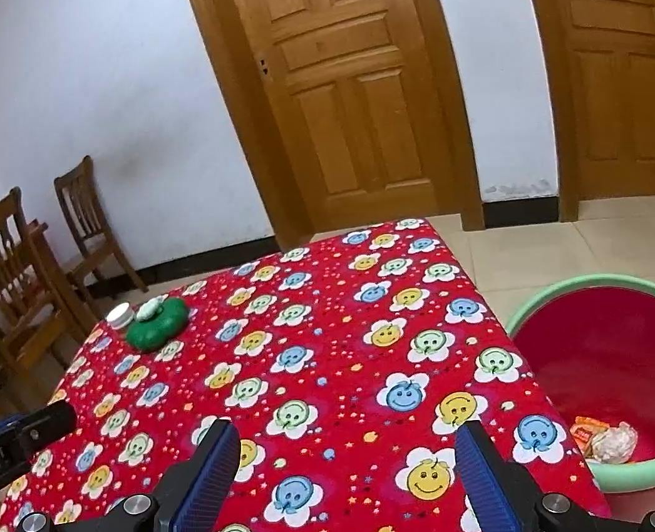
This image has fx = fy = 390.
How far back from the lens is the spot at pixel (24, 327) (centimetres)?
about 110.3 cm
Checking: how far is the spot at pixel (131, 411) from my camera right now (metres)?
about 0.344 m
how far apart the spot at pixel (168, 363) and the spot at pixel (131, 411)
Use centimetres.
about 7.5 cm
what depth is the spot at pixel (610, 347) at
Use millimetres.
about 350 mm
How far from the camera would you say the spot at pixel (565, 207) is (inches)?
about 57.5 in
